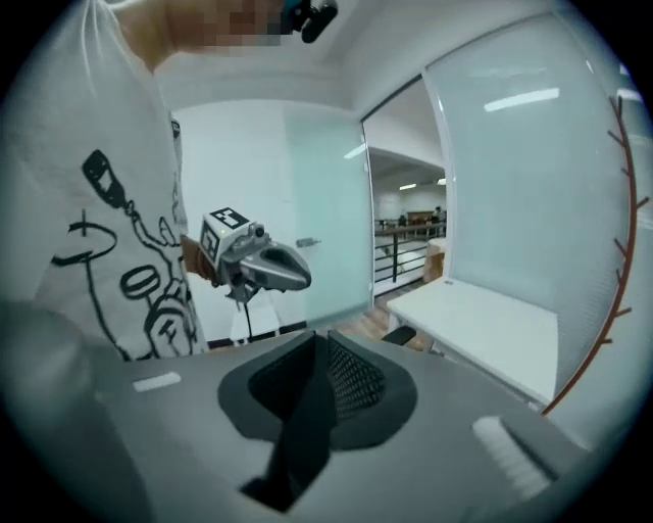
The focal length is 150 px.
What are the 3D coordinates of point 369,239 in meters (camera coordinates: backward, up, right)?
(-1.741, 0.227, 0.517)

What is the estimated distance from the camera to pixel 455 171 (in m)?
0.75

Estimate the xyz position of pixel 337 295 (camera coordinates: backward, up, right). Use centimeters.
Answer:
(-170.8, -41.5, 13.4)

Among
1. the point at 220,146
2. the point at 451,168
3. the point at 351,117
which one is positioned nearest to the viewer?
the point at 451,168

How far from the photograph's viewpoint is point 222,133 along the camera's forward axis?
963 millimetres

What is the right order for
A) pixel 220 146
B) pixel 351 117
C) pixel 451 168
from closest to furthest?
pixel 451 168, pixel 220 146, pixel 351 117

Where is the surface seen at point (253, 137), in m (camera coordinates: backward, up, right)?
(-1.070, 1.067, -0.629)

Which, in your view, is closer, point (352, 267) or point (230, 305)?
point (230, 305)

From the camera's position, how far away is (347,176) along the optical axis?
58.20 inches

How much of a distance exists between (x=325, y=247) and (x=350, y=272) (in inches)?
16.54

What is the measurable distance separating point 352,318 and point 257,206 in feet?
5.13

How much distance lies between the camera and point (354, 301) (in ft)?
5.98

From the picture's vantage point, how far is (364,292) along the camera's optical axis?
6.100 ft

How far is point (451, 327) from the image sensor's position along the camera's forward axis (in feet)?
1.64

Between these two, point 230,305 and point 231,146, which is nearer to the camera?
point 231,146

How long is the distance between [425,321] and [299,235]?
3.894ft

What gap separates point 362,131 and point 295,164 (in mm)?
931

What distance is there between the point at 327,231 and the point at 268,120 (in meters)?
1.21

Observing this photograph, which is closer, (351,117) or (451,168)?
(451,168)

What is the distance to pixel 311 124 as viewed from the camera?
122.1cm

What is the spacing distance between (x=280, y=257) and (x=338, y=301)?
61.81 inches

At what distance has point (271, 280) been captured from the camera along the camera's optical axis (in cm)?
20.8

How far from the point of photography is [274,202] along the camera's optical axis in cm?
127.3
